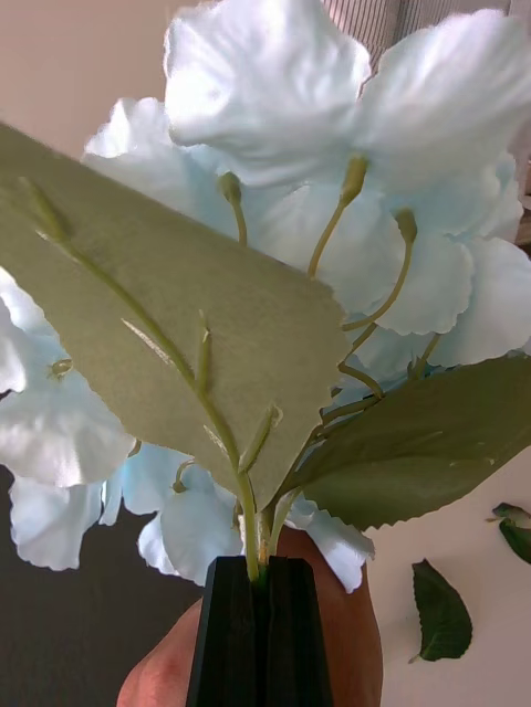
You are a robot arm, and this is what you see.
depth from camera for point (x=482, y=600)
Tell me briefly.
47.2 cm from the camera.
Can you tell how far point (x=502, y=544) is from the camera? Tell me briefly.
Depth: 53.4 cm.
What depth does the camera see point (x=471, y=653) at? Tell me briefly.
About 42.6 cm from the camera.
